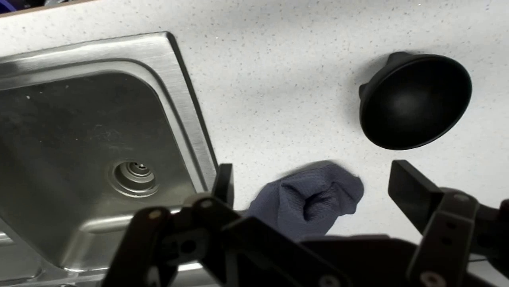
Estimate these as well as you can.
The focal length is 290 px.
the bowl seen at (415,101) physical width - 13 cm
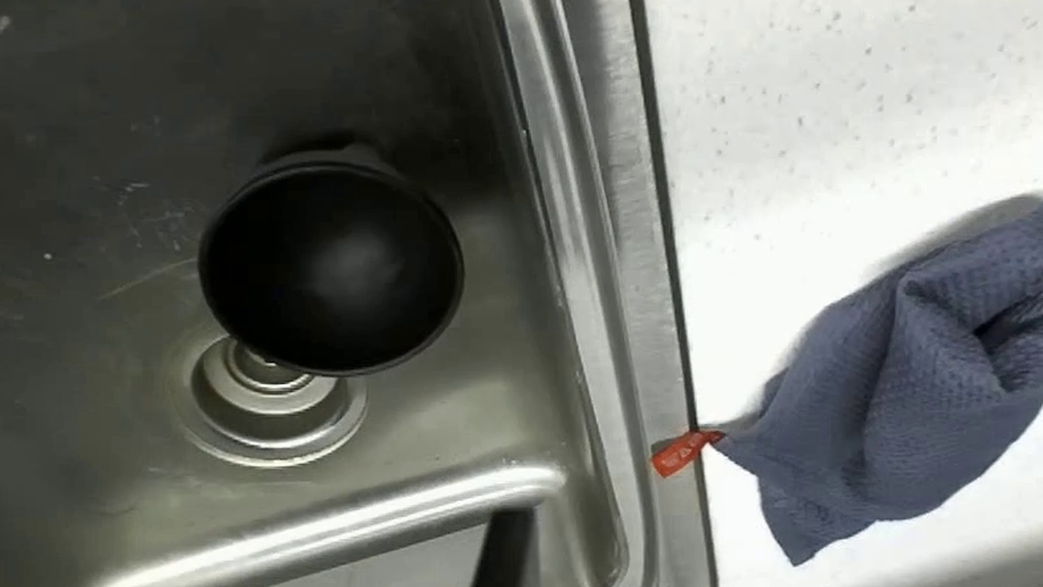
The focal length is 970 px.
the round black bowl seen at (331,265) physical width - 12 cm
